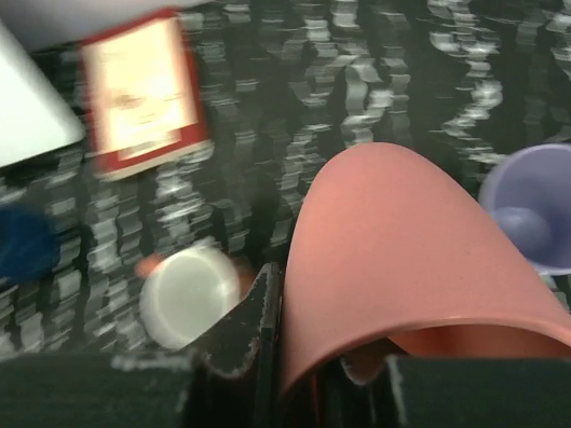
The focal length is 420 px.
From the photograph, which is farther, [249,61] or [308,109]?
[249,61]

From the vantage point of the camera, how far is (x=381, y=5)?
1.560 feet

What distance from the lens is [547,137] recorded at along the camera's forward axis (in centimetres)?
39.5

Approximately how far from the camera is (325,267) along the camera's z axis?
102mm

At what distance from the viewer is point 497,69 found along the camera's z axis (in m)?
0.423

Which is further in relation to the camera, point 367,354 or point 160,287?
point 160,287

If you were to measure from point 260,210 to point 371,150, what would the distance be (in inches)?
12.32

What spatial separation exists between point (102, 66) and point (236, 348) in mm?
562

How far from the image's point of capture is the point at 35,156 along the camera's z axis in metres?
0.579

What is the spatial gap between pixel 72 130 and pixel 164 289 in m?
0.268

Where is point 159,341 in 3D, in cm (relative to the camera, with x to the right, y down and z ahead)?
(-13.9, 14.1, 46.7)

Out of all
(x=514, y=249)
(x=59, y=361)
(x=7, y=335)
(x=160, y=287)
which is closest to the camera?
(x=59, y=361)

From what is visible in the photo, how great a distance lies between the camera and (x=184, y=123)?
50.1cm

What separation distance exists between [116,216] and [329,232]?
0.460 m

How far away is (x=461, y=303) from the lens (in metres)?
0.077

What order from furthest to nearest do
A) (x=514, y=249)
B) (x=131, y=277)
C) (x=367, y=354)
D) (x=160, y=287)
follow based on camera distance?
(x=131, y=277)
(x=160, y=287)
(x=514, y=249)
(x=367, y=354)

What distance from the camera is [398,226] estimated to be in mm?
104

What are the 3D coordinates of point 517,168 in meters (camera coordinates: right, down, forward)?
(0.164, -0.032, 0.291)

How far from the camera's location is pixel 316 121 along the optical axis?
470mm

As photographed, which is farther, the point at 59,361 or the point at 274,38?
the point at 274,38

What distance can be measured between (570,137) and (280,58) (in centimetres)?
31.7

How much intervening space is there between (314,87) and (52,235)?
0.360 m

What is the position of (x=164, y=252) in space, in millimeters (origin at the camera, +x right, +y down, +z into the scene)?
(-139, 45, 492)
